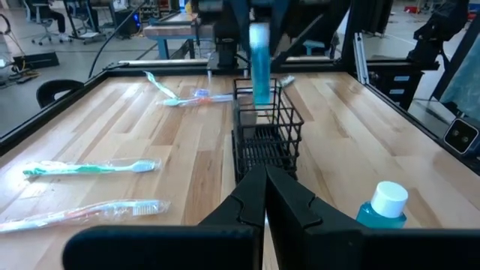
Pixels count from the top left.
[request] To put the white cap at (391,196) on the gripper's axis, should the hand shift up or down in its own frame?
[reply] down
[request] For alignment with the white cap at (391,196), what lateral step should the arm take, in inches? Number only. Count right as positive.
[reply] 4
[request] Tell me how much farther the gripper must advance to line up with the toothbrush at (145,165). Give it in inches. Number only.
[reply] 9
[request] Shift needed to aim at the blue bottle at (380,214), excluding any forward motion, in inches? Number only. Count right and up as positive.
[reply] (4, -3)
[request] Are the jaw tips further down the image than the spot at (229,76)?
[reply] yes
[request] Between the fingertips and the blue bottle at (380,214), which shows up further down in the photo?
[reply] the blue bottle at (380,214)
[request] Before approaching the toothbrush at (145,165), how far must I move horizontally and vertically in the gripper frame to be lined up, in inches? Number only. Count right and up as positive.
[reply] (-6, -4)
